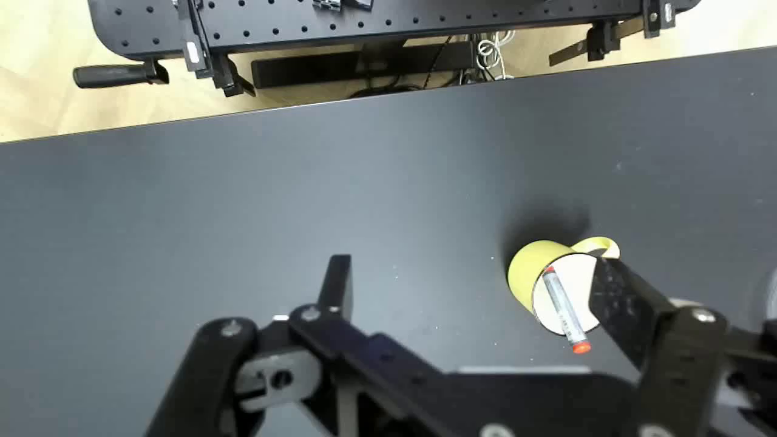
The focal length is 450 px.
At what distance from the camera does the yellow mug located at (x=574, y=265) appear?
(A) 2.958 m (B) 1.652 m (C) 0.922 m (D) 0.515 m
(D)
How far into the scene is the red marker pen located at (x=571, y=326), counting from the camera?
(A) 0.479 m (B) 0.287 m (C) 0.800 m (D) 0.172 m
(A)
